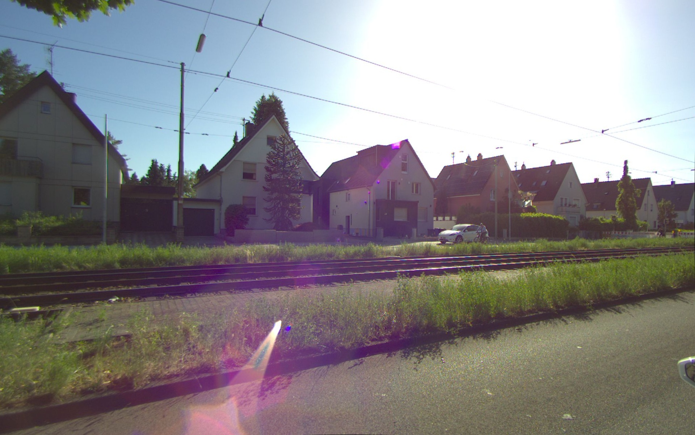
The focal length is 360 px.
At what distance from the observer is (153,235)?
80.3 ft

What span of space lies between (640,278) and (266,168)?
23.8 meters

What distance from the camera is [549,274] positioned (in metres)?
8.17

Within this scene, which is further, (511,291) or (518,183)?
(518,183)

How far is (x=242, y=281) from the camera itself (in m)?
9.48

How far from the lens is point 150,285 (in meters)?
8.71

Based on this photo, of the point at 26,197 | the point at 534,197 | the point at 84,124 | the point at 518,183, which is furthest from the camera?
the point at 518,183

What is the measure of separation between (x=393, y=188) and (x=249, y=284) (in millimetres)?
30522

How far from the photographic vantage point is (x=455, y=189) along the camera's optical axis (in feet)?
157

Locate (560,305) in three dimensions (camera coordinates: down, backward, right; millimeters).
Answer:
(1446, -6273, 3705)

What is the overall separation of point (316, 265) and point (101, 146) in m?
20.8

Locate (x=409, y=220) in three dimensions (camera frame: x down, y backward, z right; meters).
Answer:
(0.03, -36.61, 6.06)

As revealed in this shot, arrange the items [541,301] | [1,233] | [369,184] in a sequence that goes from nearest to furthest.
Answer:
1. [541,301]
2. [1,233]
3. [369,184]

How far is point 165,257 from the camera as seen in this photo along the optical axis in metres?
11.5

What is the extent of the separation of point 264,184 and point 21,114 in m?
16.0

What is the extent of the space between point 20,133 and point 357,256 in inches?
923

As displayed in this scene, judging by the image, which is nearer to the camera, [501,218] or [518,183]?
[501,218]

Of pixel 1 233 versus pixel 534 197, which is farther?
pixel 534 197

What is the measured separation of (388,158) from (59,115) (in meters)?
26.8

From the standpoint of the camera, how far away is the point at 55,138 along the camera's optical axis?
76.7 ft

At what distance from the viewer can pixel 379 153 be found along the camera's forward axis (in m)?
38.5

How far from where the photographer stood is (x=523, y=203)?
4591 cm

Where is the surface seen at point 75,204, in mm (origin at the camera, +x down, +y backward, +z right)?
(-1028, -24154, -18611)
